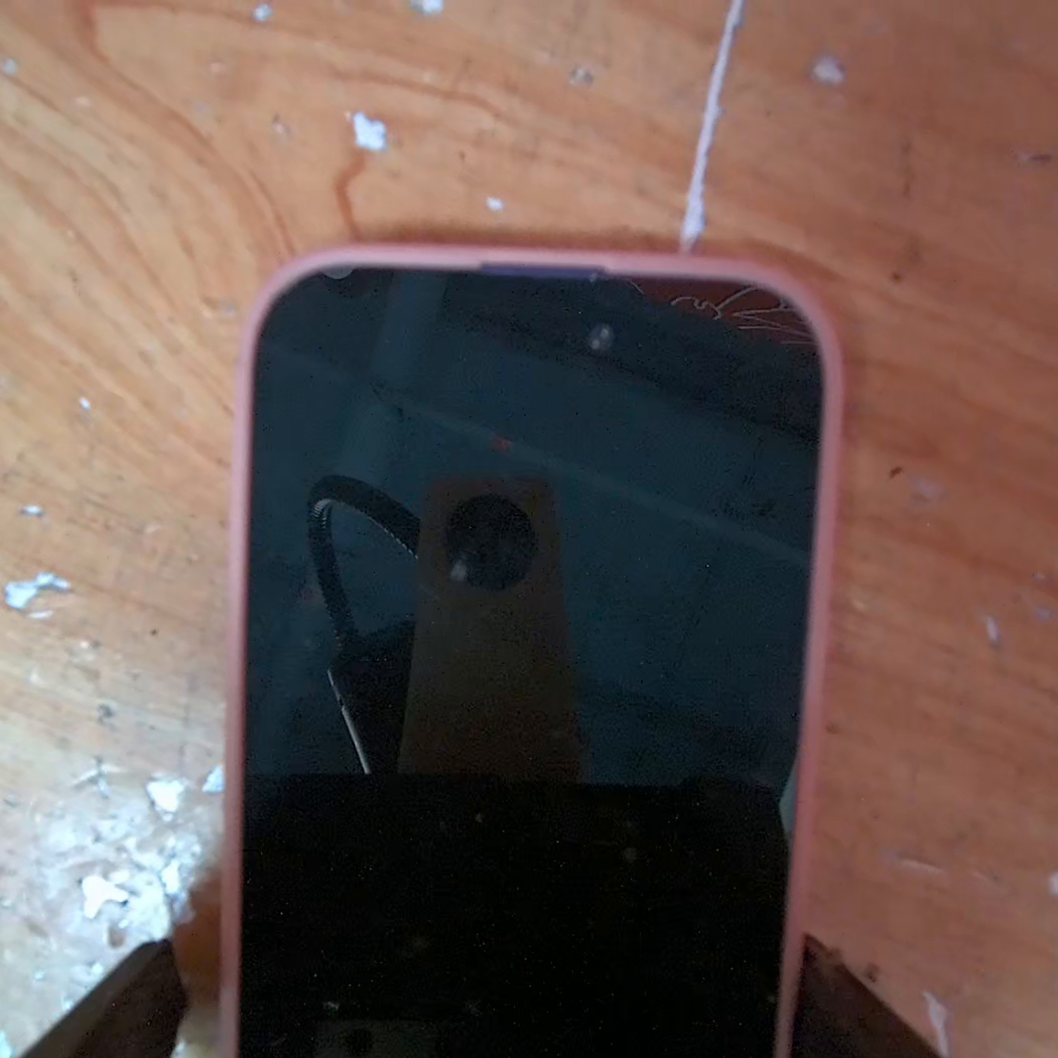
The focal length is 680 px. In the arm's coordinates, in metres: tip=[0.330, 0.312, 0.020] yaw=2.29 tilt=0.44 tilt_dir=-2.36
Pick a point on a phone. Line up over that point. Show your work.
Phone: pixel (525, 523)
Going straight down, the gripper lands at: (469, 972)
Gap right in the picture ≈ 0.007 m
Gap up in the picture ≈ 0.059 m
Picture right, in the arm's axes = (cos(yaw), sin(yaw)) = (cos(2.29), sin(2.29)) = (-0.659, 0.752)
Picture up, in the arm's axes = (-sin(yaw), cos(yaw)) = (-0.752, -0.659)
Move = gap right × picture right + gap up × picture up = 0.007 × (-0.659, 0.752) + 0.059 × (-0.752, -0.659) = (-0.049, -0.034) m
New position = tip + move = (0.330, 0.312) + (-0.049, -0.034) = (0.281, 0.278) m
Length of the move = √((-0.049)² + (-0.034)²) = 0.060 m
Lined up already (within 0.02 m)? 0.060 ≥ 0.02, so no
